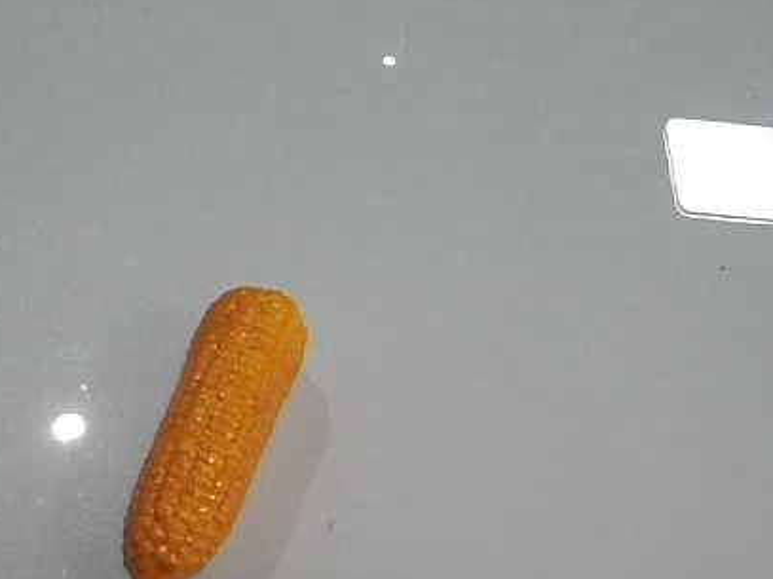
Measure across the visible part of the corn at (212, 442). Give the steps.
Actual span ≈ 3.8 cm
Edge pixels: (162, 422), (257, 461)
Apparent span = √((257 - 162)² + (461 - 422)²) = 103 px
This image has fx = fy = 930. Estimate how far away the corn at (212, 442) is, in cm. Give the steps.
Distance = focal length · actual span / apparent span = 930 · 3.8 / 103 = 34.3 cm
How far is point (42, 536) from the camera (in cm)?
36.5
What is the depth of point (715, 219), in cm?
49.9
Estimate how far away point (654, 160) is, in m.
0.518
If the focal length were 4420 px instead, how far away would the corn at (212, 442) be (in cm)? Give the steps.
Distance = focal length · actual span / apparent span = 4420 · 3.8 / 103 = 163.1 cm
